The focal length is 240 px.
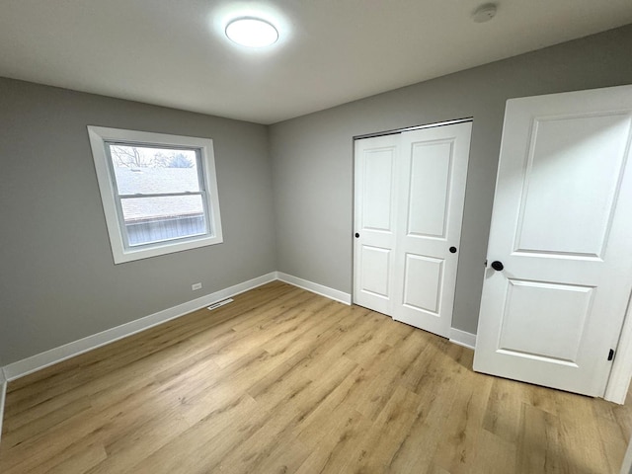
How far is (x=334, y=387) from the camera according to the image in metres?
1.90

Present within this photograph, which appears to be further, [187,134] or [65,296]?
[187,134]

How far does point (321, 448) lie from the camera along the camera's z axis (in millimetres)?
1447

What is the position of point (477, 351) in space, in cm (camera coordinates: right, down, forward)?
(131, 93, 198)

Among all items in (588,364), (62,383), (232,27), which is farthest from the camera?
(62,383)

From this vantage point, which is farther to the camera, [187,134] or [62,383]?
[187,134]

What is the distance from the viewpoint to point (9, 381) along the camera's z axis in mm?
2037

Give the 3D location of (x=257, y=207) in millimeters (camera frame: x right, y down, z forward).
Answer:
(-891, -442, 3701)

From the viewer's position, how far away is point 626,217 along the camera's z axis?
146 centimetres

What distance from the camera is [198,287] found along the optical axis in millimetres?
3180

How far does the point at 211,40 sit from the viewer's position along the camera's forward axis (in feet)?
4.85

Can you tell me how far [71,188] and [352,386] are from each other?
9.75ft

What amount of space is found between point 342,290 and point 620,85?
112 inches

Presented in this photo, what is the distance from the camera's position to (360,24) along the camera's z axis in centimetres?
137

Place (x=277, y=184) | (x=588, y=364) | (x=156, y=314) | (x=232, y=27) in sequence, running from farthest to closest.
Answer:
(x=277, y=184) > (x=156, y=314) > (x=588, y=364) > (x=232, y=27)

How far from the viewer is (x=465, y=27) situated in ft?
4.67

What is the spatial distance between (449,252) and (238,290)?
9.23ft

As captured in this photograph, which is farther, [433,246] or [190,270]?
[190,270]

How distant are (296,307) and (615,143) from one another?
3.02 metres

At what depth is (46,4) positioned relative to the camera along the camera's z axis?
3.76 ft

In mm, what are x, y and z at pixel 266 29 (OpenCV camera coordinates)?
(-279, -1164, 1366)

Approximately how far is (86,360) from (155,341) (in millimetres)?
541

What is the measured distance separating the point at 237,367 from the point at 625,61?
342 cm
